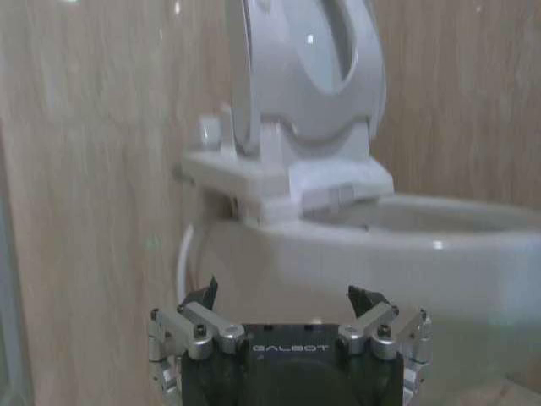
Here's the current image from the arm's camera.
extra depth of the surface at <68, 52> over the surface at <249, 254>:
13.7 cm
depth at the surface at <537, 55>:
65.1 cm
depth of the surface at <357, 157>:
65.5 cm
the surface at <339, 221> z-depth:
59.9 cm
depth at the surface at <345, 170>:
61.7 cm
